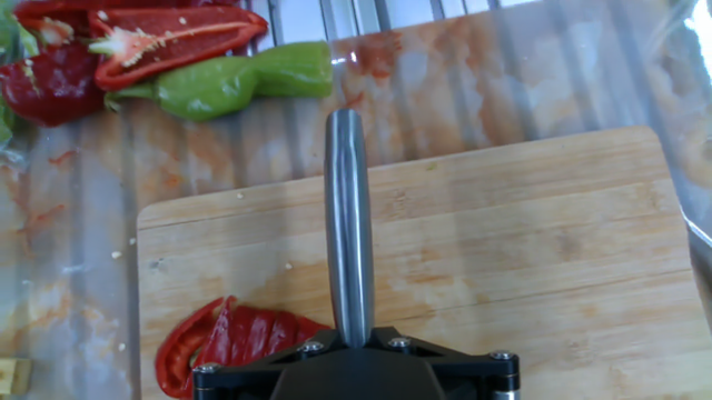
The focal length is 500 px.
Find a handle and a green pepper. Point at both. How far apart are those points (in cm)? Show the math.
Handle: at (349, 248), depth ≈ 15.6 cm
Green pepper: at (204, 90), depth ≈ 34.2 cm
Offset across the image ≈ 13.8 cm
Depth offset = 34.2 − 15.6 = 18.6 cm
Total distance = √(offset across the image² + depth offset²) = √(13.8² + 18.6²) = 23.2 cm
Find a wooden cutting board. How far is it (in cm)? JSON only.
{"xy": [530, 235], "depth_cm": 30.6}
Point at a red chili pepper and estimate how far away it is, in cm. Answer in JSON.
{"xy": [161, 39], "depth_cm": 34.9}
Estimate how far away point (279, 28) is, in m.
0.380
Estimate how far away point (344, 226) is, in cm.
15.7
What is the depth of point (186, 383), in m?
0.293
